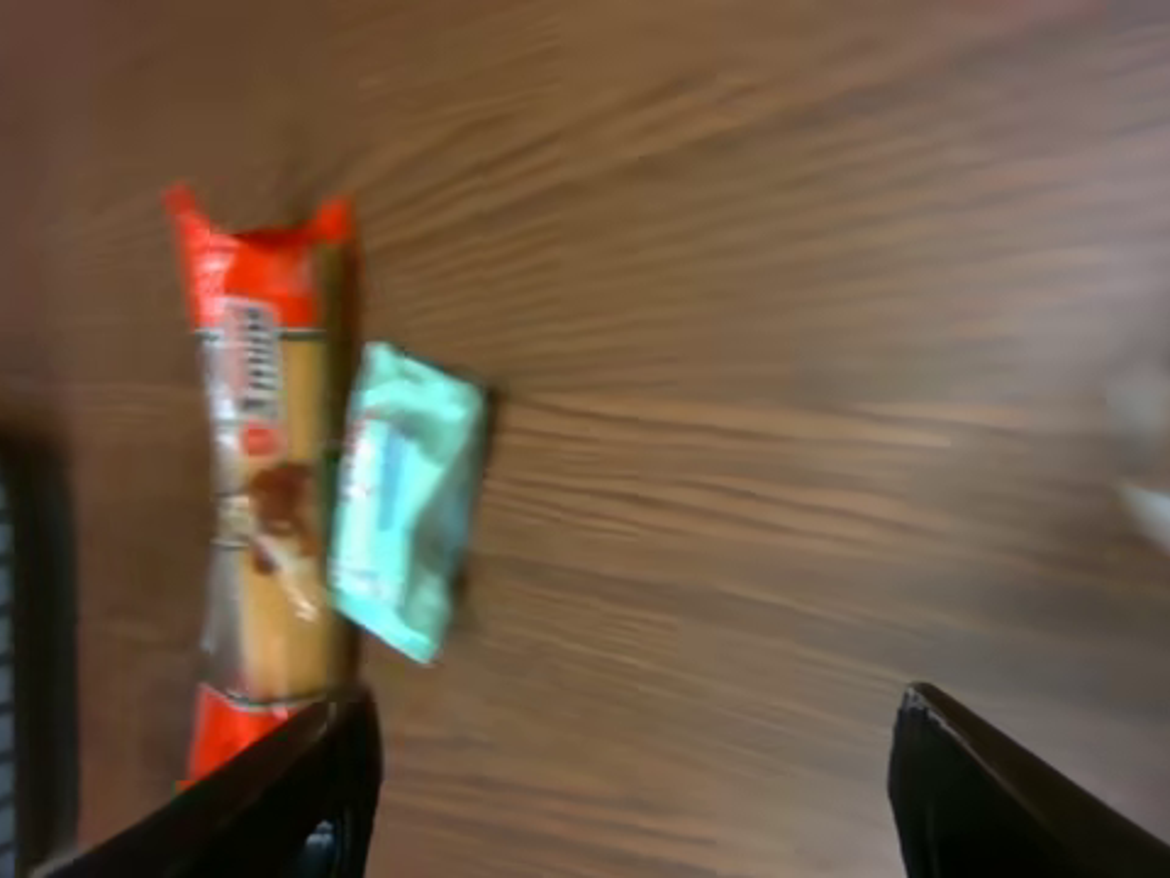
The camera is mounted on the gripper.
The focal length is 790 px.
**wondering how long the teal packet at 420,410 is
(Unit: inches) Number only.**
5.0

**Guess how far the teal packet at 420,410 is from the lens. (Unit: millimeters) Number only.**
344

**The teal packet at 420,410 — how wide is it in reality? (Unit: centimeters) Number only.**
6.1

